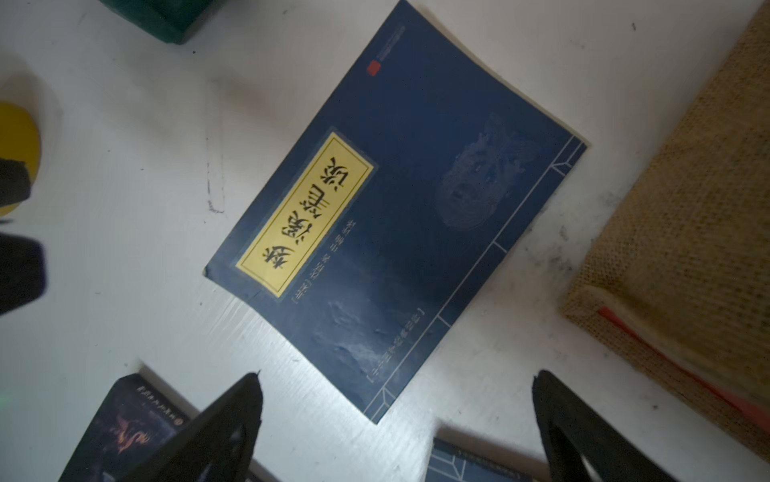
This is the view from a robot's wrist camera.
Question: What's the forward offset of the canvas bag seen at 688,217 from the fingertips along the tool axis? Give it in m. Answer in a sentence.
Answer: Ignoring sideways offset, the canvas bag seen at 688,217 is ahead of the fingertips along the gripper's pointing direction by 0.034 meters.

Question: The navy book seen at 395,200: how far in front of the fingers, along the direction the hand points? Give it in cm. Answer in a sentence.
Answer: The approach depth from the fingertips to the navy book seen at 395,200 is about 8.9 centimeters.

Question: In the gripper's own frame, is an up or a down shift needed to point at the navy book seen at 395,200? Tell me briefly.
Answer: Move the gripper up.

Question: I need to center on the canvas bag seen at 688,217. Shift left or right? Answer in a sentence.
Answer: To line up with the canvas bag seen at 688,217, the gripper must shift right.

